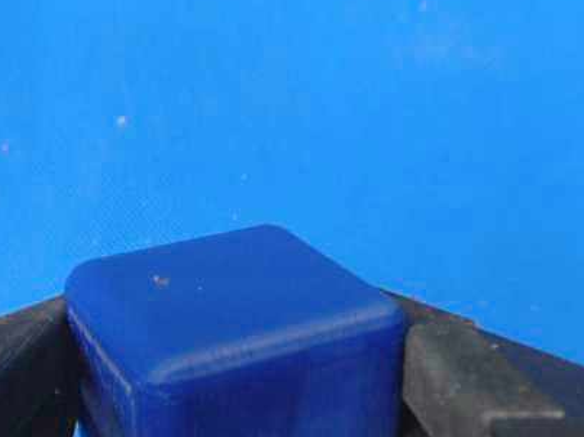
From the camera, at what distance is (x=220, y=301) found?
4.63 inches

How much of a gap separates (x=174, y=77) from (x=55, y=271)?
0.214ft

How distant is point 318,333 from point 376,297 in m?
0.012

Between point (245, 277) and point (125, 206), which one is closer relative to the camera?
point (245, 277)

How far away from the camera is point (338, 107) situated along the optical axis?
0.895ft

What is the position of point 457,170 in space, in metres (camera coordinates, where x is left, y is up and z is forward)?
(-0.046, 0.014, 0.271)

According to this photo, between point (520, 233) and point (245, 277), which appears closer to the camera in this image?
point (245, 277)

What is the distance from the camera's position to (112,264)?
129 millimetres

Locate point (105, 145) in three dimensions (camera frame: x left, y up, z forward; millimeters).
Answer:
(52, 21, 264)

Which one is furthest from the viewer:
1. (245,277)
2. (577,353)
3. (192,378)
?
(577,353)

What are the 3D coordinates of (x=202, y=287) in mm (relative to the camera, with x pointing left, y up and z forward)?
(12, -9, 122)

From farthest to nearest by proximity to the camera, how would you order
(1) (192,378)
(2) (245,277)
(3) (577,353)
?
(3) (577,353) → (2) (245,277) → (1) (192,378)

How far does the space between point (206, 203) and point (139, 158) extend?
0.023 m

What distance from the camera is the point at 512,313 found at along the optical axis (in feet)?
0.854

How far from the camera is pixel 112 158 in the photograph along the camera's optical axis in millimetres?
263

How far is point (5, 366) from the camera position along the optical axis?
0.110 m

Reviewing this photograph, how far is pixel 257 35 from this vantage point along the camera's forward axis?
27.7 cm

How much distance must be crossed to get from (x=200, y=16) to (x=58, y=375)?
0.168 meters

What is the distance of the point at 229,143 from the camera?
26.7 cm

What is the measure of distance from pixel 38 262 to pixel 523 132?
0.464ft

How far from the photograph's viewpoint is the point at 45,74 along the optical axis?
268mm

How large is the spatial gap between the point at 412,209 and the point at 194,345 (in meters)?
0.167

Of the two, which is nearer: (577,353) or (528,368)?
(528,368)
